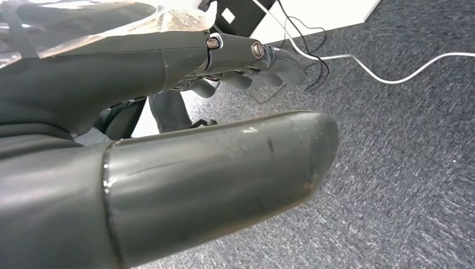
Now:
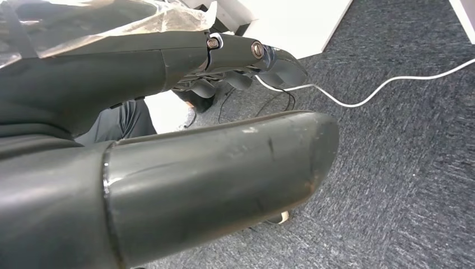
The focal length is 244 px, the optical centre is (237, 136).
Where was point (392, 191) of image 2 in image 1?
[426, 176]
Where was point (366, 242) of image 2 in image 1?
[388, 224]
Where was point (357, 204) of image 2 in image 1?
[384, 185]
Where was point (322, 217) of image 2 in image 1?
[343, 195]
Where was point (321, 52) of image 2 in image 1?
[363, 22]
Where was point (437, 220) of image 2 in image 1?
[473, 210]
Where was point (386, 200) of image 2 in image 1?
[418, 184]
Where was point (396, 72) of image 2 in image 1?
[451, 48]
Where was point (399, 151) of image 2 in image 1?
[440, 135]
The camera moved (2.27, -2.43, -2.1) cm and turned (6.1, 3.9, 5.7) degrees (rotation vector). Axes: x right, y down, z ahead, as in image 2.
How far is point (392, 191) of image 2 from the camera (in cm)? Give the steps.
In image 1: (426, 176)
Lens distortion: small
With the camera's turn undone = (426, 176) rotated by (-6.1, -3.9, -5.7) degrees = (408, 183)
Disparity in x = 408 − 392 = 16 px
Pixels from centre = 408 − 237 = 171 px
Depth = (focal length × move right − pixels from centre × move ahead) ÷ disparity = (244 × 2.27 − 171 × (-2.1)) ÷ 16 = (553.88 − (-359.1)) ÷ 16 = 912.98 ÷ 16 = 57.1 cm
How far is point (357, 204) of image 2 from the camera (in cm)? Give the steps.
In image 1: (384, 185)
Lens distortion: small
With the camera's turn undone = (384, 185) rotated by (-6.1, -3.9, -5.7) degrees = (371, 196)
Disparity in x = 371 − 357 = 14 px
Pixels from centre = 371 − 237 = 134 px
Depth = (focal length × move right − pixels from centre × move ahead) ÷ disparity = (244 × 2.27 − 134 × (-2.1)) ÷ 14 = (553.88 − (-281.4)) ÷ 14 = 835.28 ÷ 14 = 59.7 cm
